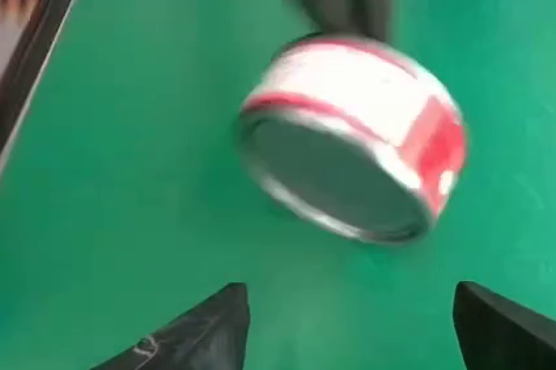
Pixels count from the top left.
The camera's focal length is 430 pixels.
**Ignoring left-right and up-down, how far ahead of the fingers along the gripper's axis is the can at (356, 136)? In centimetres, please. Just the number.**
3.3

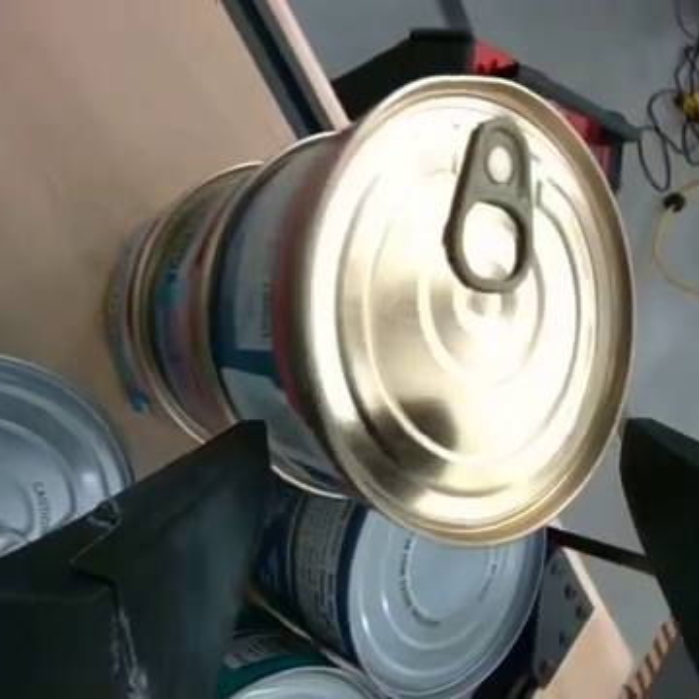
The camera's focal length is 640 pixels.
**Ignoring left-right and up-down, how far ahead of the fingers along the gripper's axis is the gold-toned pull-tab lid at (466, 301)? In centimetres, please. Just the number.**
1.3

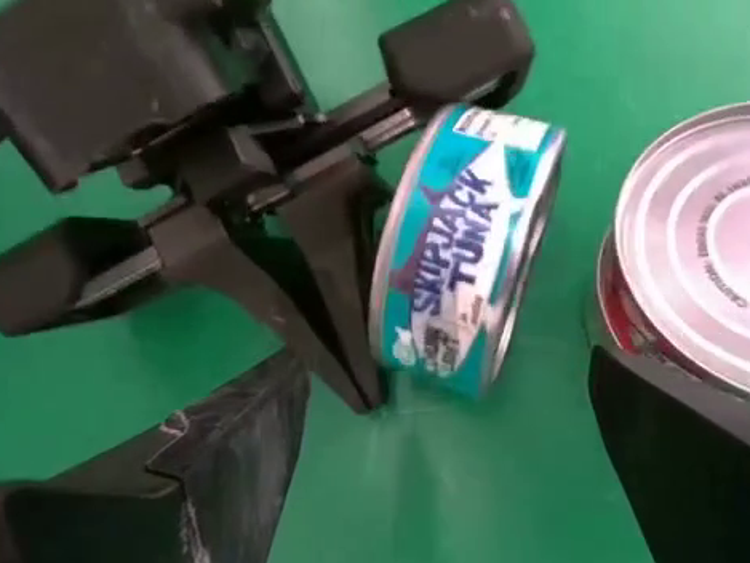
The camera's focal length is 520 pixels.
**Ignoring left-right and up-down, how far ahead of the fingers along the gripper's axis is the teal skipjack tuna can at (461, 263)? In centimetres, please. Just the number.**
2.2

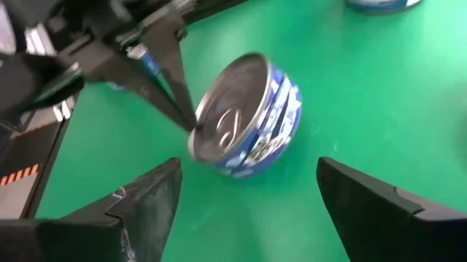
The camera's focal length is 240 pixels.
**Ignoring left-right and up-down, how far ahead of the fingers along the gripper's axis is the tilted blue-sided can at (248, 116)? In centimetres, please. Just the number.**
4.5

